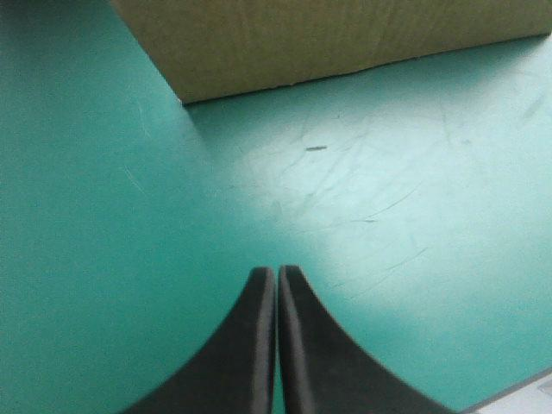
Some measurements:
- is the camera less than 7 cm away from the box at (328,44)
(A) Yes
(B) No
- (B)
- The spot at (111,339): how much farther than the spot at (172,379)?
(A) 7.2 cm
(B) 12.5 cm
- (B)
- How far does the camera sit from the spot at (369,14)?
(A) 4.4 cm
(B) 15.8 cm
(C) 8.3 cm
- (B)
